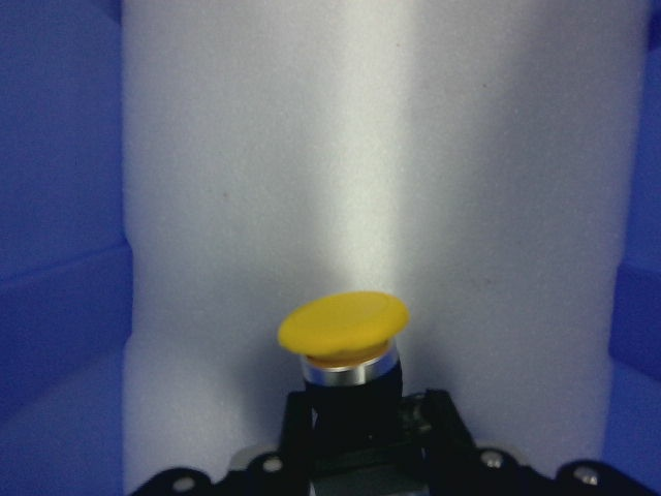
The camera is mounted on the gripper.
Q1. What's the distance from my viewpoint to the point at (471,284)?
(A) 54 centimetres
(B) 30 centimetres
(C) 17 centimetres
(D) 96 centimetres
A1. C

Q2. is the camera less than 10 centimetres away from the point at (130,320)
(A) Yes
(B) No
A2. B

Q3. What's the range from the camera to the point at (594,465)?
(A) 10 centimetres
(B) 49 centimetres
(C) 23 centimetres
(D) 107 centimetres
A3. A

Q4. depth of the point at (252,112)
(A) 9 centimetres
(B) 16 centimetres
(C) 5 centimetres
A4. B

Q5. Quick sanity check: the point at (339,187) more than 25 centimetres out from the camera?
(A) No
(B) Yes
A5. A

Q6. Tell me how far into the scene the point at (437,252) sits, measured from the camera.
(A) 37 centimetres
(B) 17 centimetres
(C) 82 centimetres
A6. B

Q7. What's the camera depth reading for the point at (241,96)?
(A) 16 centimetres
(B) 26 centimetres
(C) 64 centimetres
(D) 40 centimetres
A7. A

